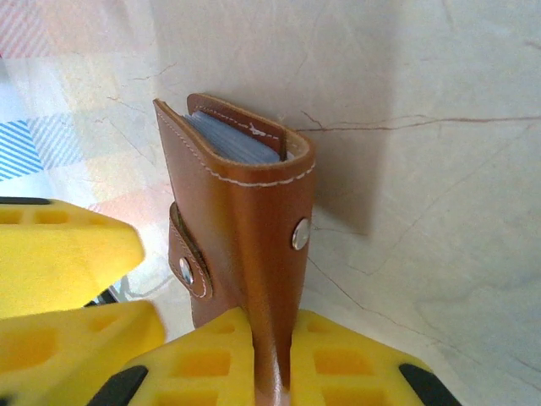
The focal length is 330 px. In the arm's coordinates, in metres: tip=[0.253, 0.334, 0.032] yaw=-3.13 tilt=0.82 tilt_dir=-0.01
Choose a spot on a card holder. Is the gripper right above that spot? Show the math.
Card holder: at (245, 203)
Going straight down, the gripper lands at: (320, 294)
Offset right in the picture ≈ 0.008 m, after correcting for the viewing angle (in raw pixels, the point is left of the landing spot)
Offset up in the picture ≈ 0.046 m
Picture right, in the arm's axes = (cos(yaw), sin(yaw)) = (cos(-3.13), sin(-3.13)) = (-1.000, -0.012)
Picture up, in the arm's axes = (-sin(yaw), cos(yaw)) = (0.012, -1.000)
Move = offset right · picture right + offset up · picture up = 0.008 · (-1.000, -0.012) + 0.046 · (0.012, -1.000) = (-0.007, -0.046) m
New position = tip + move = (0.253, 0.334) + (-0.007, -0.046) = (0.246, 0.288) m
Distance to move = √((-0.007)² + (-0.046)²) = 0.047 m
Lined up (within 0.02 m)? 0.047 ≥ 0.02, so no
